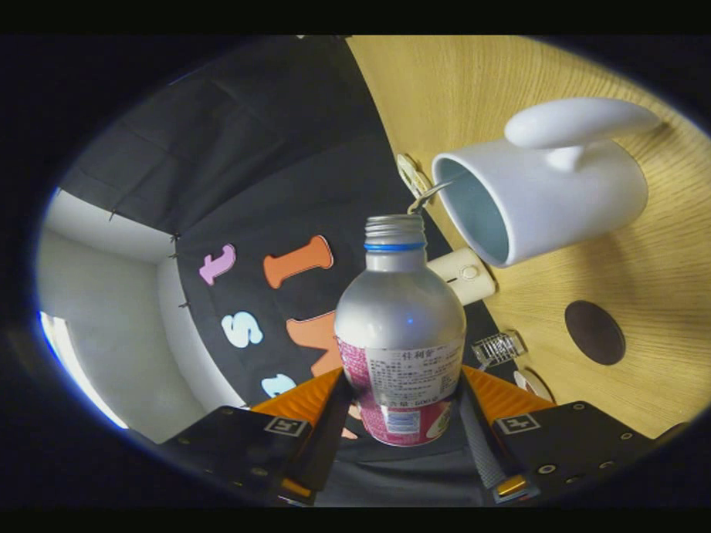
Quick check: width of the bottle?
5.6 cm
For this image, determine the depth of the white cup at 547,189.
6.8 cm
